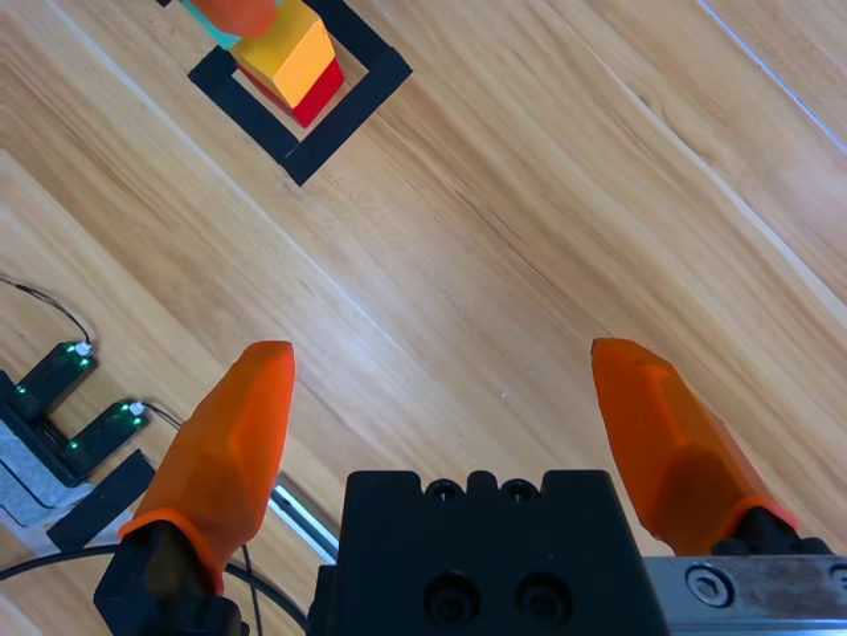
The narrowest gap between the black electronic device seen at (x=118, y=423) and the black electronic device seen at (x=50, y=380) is 0.9 inches.
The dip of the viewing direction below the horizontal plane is 87°.
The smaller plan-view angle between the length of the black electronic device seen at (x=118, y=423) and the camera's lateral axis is 40°.
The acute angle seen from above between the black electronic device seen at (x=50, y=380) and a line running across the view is 42°.
